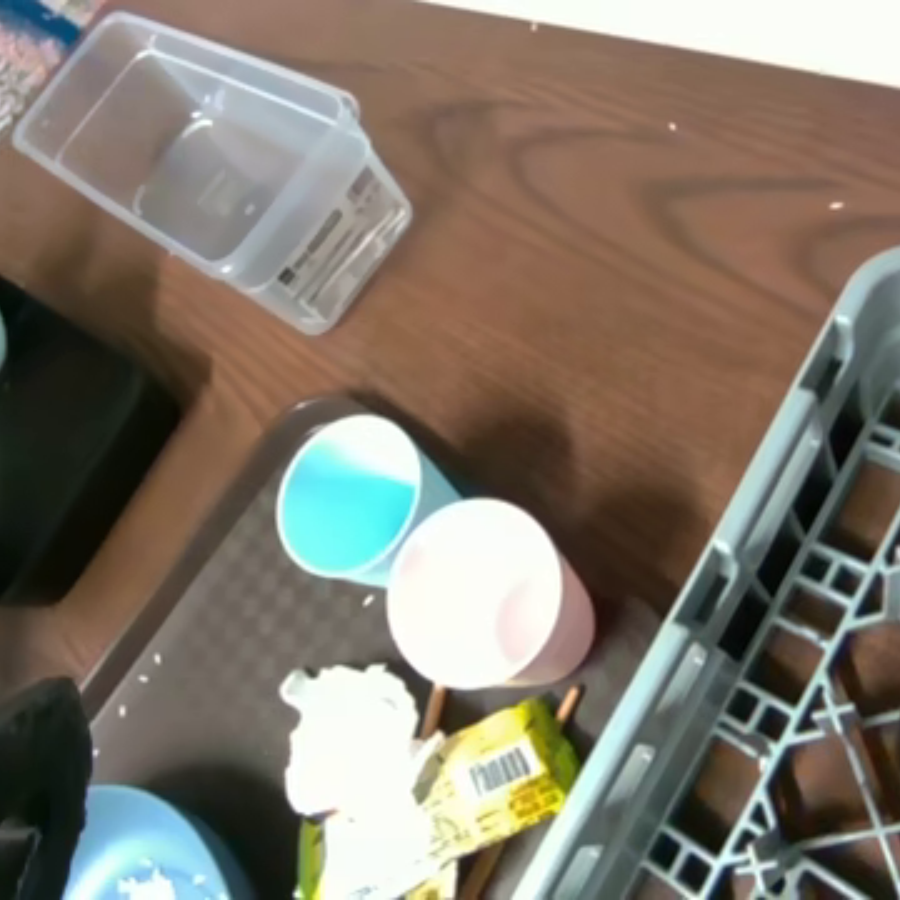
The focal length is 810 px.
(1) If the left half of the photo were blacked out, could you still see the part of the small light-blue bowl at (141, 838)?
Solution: No.
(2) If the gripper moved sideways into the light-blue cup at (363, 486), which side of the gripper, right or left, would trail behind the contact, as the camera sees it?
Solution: Right.
